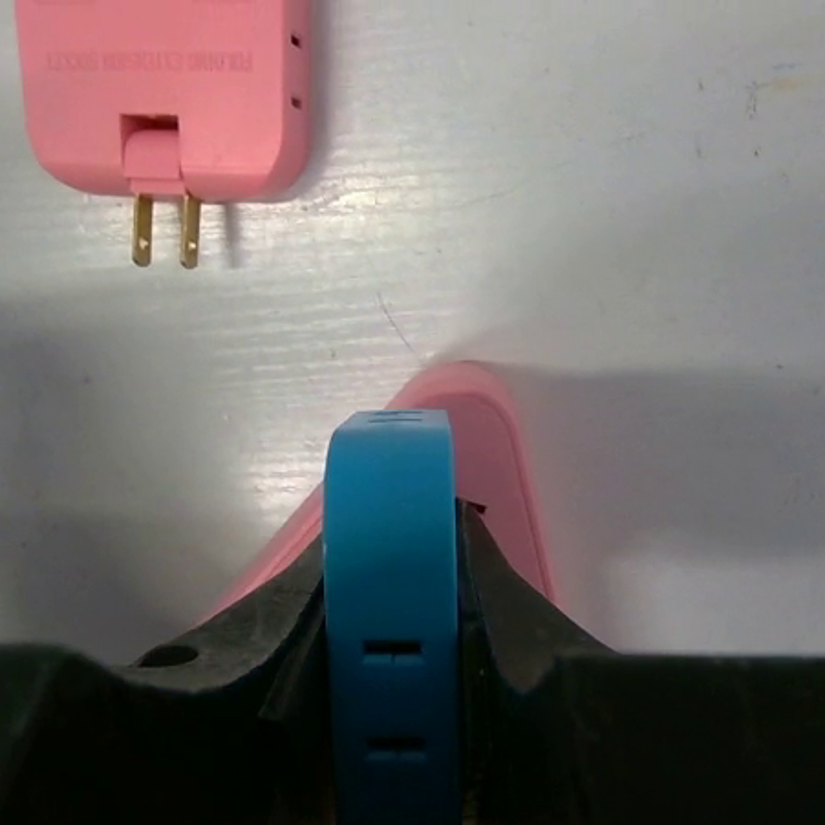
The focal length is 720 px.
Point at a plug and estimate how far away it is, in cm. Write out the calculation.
Position in the image: (156, 99)
Edges: (30, 134), (308, 134)
Apparent size = 308 - 30 = 278 px
Real size ≈ 5.9 cm
Distance = focal length * real size / apparent size = 720 * 5.9 / 278 = 15.3 cm
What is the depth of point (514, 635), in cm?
8.3
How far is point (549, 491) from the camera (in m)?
0.169
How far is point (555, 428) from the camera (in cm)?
16.4
